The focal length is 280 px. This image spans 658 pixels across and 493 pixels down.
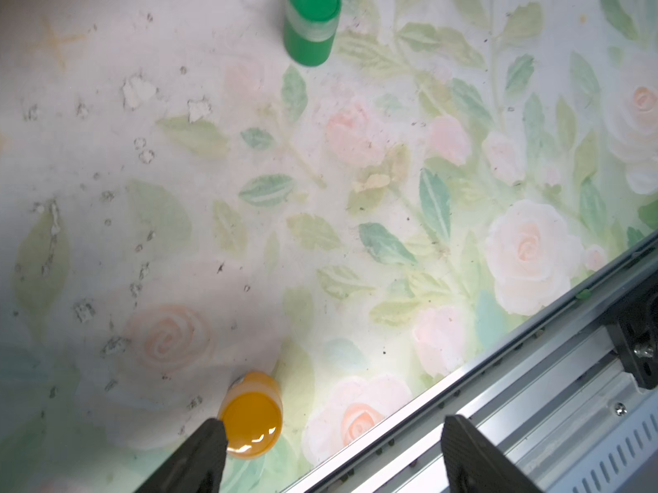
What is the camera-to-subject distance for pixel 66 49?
0.17 meters

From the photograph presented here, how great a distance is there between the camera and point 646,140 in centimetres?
26.4

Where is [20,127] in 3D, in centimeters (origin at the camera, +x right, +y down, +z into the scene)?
(-17.2, -6.2, 16.2)

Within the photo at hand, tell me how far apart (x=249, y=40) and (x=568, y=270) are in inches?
11.79

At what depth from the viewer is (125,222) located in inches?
6.58

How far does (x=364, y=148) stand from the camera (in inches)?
8.01

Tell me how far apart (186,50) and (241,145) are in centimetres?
6.4

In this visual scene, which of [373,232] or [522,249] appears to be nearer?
[373,232]

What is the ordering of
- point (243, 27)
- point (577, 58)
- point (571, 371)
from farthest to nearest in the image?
point (577, 58) → point (571, 371) → point (243, 27)

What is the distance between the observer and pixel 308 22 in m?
0.17

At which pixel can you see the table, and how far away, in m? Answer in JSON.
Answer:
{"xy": [77, 128], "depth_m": 0.168}

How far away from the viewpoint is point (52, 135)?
165mm

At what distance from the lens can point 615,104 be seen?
260 mm

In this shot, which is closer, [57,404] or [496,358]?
[57,404]

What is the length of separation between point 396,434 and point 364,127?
0.682 ft

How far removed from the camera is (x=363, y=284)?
192mm

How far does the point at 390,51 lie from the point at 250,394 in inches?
9.42

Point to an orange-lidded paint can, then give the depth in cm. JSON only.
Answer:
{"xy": [251, 420], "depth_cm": 13.3}

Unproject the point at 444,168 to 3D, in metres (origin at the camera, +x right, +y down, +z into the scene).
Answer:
(0.090, -0.056, 0.216)
